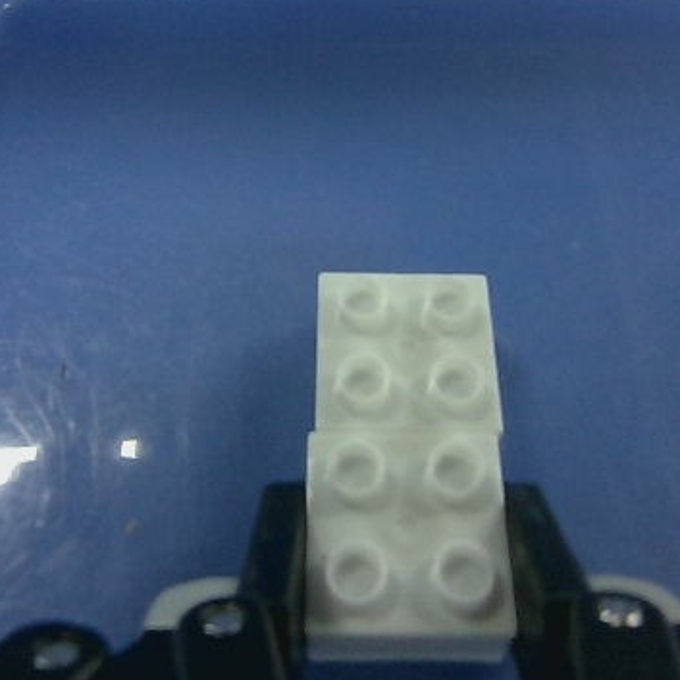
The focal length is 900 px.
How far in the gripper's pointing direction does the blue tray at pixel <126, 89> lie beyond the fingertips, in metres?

0.073 metres from the fingertips.

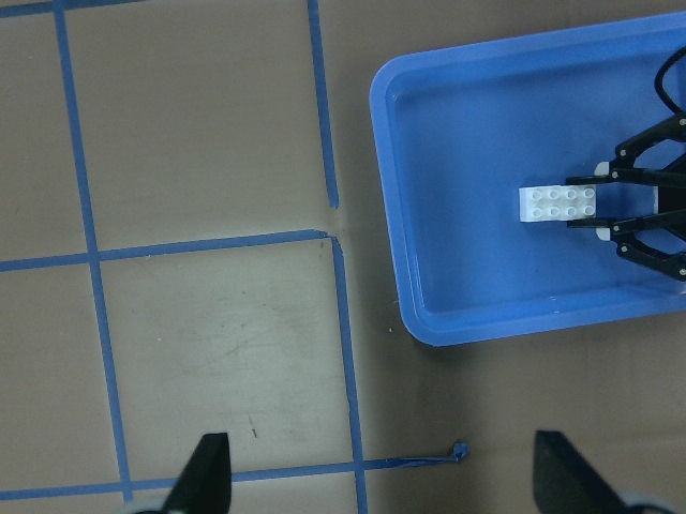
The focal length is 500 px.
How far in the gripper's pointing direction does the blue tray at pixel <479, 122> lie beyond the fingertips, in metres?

0.334 metres from the fingertips.

